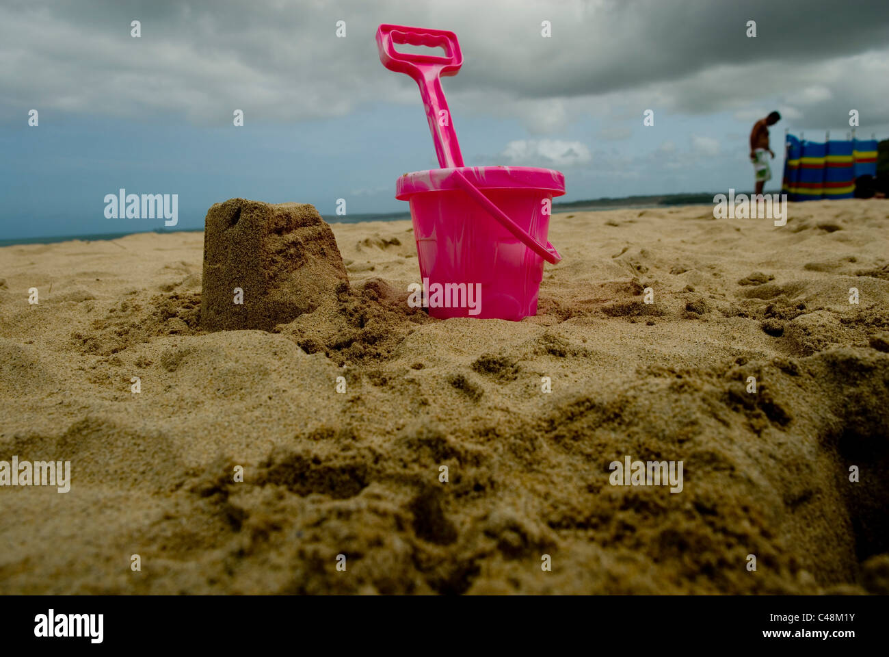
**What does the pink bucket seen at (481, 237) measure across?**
Around 17.1cm across.

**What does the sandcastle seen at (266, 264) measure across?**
Around 15.9cm across.

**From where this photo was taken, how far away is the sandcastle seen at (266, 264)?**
Somewhere near 71.8cm.

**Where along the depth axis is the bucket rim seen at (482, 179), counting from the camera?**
Depth: 67.7cm.

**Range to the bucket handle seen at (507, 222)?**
Approximately 67.2cm.

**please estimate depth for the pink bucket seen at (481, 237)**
About 71.1cm.

